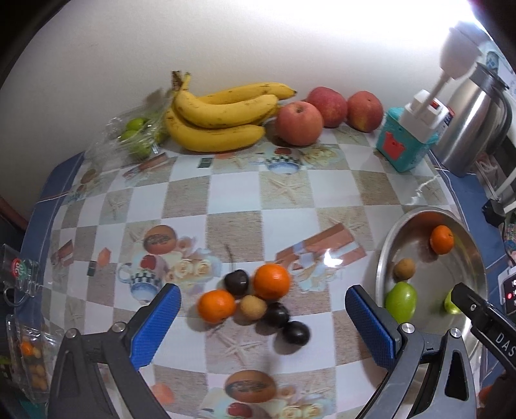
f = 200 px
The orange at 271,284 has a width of 3.4 cm.
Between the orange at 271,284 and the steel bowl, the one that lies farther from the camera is the steel bowl.
